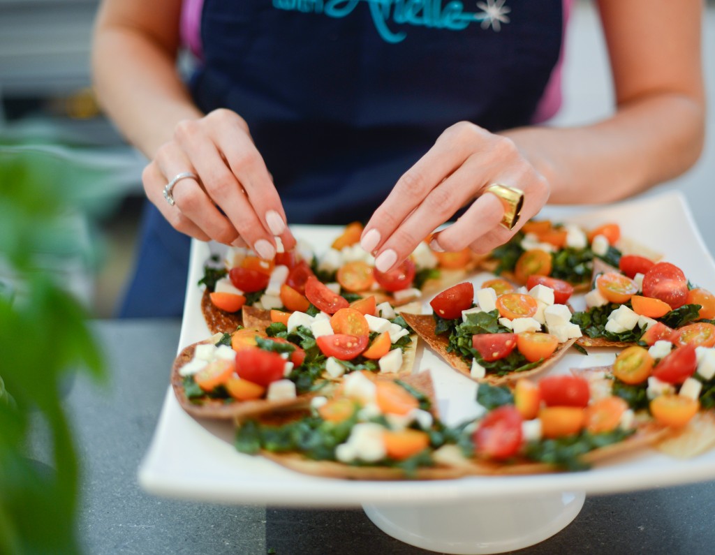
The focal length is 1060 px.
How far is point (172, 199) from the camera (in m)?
0.598
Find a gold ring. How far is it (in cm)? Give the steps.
Location: (508, 203)
Opposite edges: (500, 183), (515, 225)
Apparent span = √((515 − 500)² + (225 − 183)²) = 45 px
Real span ≈ 2.4 cm
Depth = focal length × real span / apparent span = 1060 × 2.4 / 45 = 56.5 cm
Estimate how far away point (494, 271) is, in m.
0.682
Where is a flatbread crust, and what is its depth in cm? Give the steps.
Location: (459, 364)
Opposite edges: (403, 317), (545, 370)
Apparent span = √((545 − 403)² + (370 − 317)²) = 152 px
Real span ≈ 8.5 cm
Depth = focal length × real span / apparent span = 1060 × 8.5 / 152 = 59.3 cm
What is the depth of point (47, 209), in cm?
33.6
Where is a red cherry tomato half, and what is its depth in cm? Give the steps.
Location: (499, 433)
Opposite edges: (485, 456), (514, 407)
Apparent span = √((514 − 485)² + (456 − 407)²) = 57 px
Real span ≈ 2.6 cm
Depth = focal length × real span / apparent span = 1060 × 2.6 / 57 = 48.4 cm
